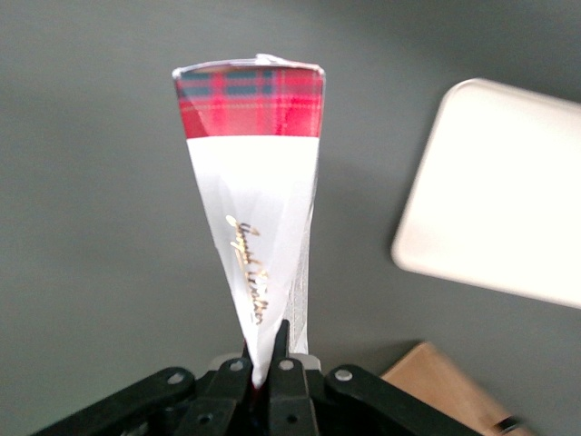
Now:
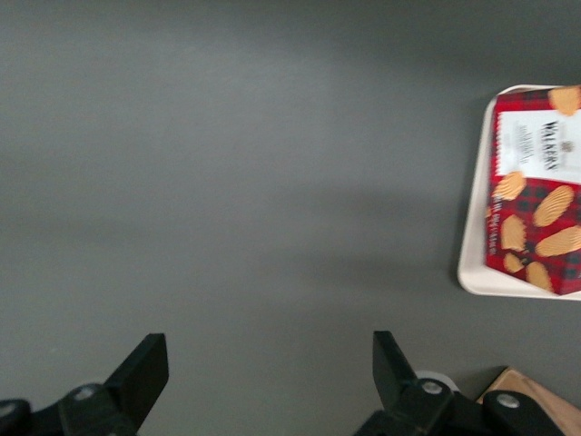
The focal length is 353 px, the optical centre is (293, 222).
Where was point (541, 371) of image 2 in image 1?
[449, 348]
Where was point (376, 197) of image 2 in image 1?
[330, 162]
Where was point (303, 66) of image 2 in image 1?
[281, 17]
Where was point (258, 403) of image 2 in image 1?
[184, 349]
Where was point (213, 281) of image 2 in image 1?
[157, 219]
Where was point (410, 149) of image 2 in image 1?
[369, 121]
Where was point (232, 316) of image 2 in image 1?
[171, 258]
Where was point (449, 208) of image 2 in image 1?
[395, 184]
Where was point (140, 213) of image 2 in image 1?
[89, 135]
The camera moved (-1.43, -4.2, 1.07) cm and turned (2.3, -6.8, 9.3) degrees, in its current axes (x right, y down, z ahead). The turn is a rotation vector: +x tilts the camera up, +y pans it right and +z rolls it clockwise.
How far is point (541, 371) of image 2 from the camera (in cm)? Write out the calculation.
Same point in image 1: (449, 348)
Lens distortion: small
Without the rotation = (449, 348) rotated by (-2.3, 6.8, -9.3) degrees = (526, 340)
Disparity in y = 340 - 371 = -31 px
Pixels from centre = 340 - 222 = 118 px
Depth = (focal length * move down - pixels from centre * move ahead) / disparity = (353 * (-4.2) - 118 * 1.07) / (-31) = (-1482.6 - 126.26) / (-31) = -1608.86 / (-31) = 51.9 cm
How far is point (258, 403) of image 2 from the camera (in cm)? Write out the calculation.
Same point in image 1: (184, 349)
Lens distortion: small
Without the rotation = (184, 349) rotated by (-2.3, 6.8, -9.3) degrees = (250, 374)
Disparity in y = 374 - 403 = -29 px
Pixels from centre = 374 - 222 = 152 px
Depth = (focal length * move down - pixels from centre * move ahead) / disparity = (353 * (-4.2) - 152 * 1.07) / (-29) = (-1482.6 - 162.64) / (-29) = -1645.24 / (-29) = 56.7 cm
